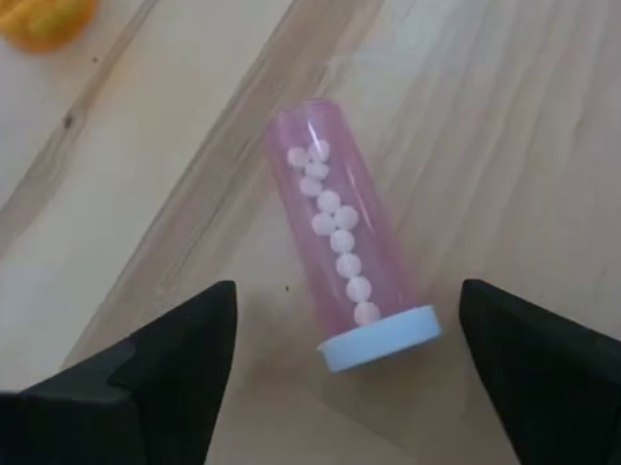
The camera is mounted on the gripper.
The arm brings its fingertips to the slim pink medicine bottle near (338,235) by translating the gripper 0.003 meters left, 0.015 meters up and 0.008 meters forward.
